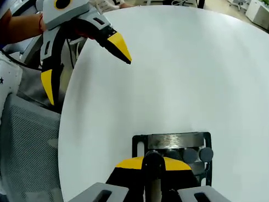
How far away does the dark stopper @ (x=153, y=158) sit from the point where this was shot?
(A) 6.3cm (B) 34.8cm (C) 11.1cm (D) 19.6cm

C

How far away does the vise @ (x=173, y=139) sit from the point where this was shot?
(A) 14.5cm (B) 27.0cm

A

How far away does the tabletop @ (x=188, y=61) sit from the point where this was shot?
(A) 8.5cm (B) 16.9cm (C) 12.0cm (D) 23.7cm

D

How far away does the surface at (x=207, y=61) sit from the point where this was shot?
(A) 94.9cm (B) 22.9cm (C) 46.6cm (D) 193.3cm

B

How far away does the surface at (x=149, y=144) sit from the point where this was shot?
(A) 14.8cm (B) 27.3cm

A

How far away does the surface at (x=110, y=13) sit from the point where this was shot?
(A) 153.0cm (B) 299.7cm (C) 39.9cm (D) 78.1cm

C

